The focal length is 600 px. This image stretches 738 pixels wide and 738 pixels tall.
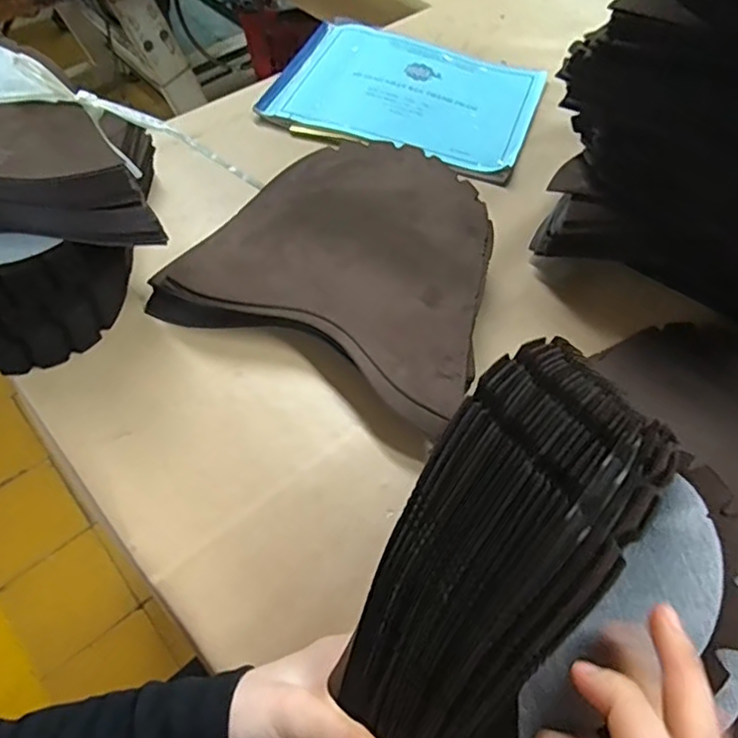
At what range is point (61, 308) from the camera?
1.533 ft

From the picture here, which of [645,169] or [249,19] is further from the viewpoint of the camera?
[249,19]

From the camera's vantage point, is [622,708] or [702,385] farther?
[702,385]

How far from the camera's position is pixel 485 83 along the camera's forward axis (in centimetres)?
71.9

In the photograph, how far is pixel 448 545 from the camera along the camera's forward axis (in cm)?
26.8

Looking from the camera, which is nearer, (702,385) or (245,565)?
(245,565)

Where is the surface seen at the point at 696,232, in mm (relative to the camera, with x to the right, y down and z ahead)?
(251, -105, 463)

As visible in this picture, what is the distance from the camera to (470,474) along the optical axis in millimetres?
269

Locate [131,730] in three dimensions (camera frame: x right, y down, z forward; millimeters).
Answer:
(-123, 187, 312)

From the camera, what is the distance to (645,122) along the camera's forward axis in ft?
1.470

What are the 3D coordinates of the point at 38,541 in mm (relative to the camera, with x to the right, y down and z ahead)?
(-628, 327, 1150)

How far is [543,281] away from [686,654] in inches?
15.76

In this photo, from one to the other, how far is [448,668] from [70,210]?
0.399 m

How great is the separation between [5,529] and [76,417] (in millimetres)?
879

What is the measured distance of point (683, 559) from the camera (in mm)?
260

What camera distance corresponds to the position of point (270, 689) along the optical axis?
305 millimetres

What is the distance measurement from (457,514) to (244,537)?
20.5cm

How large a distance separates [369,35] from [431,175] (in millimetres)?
302

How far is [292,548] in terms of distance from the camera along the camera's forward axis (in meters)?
0.416

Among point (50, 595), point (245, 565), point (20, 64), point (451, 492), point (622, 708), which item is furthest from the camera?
point (50, 595)

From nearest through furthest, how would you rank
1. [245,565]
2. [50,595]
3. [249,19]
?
[245,565] < [50,595] < [249,19]

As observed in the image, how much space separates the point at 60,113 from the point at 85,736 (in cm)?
42.3

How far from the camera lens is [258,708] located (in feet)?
0.981
